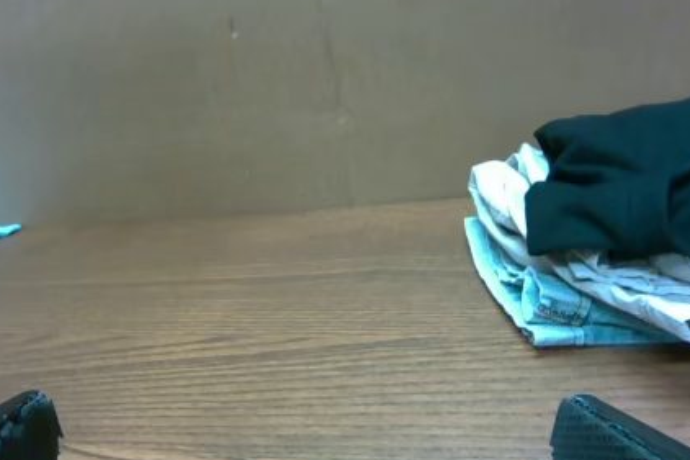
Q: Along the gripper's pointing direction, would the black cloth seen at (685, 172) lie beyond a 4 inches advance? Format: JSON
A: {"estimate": true}
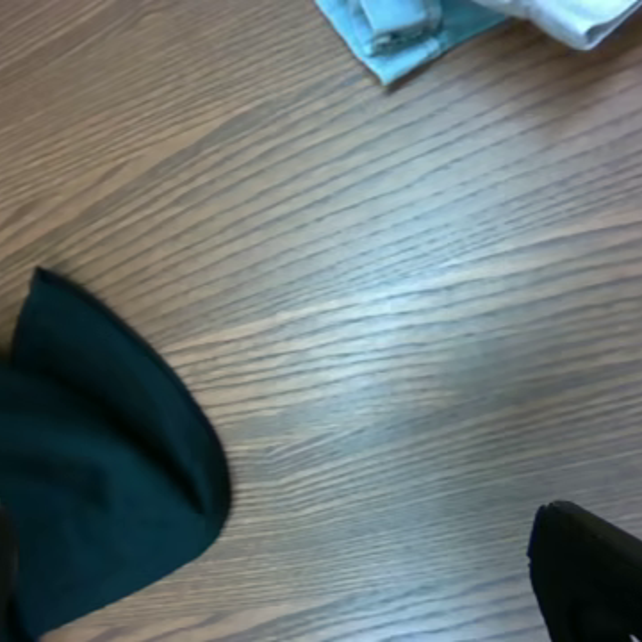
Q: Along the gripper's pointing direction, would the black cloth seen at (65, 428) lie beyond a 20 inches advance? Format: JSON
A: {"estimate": false}
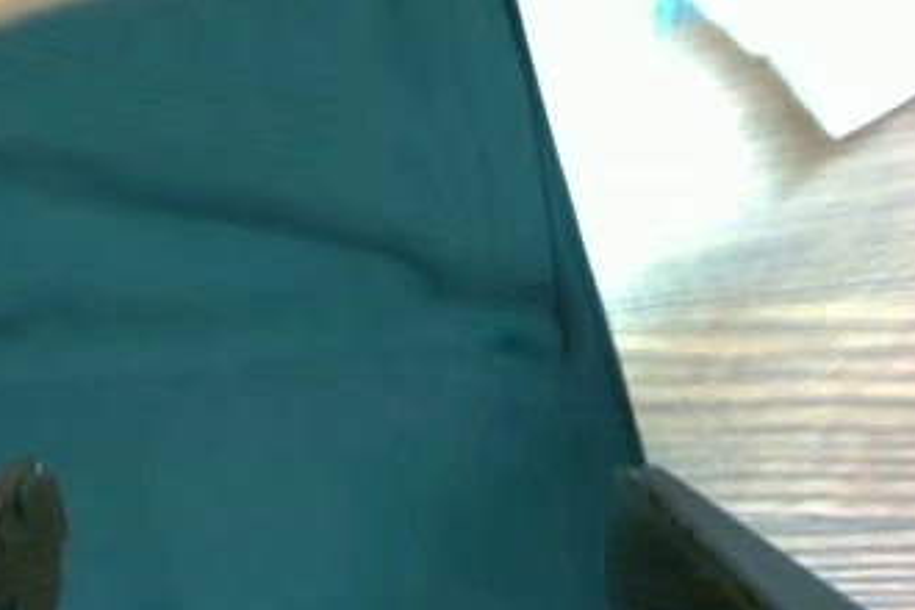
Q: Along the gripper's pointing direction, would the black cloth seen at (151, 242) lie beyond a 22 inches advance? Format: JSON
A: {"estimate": false}
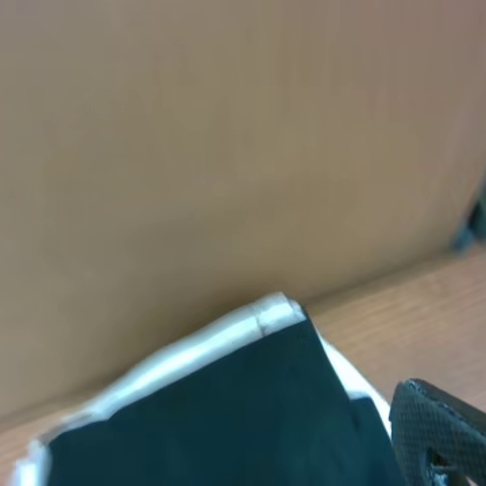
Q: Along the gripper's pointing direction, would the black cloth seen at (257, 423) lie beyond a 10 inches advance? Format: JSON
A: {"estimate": false}
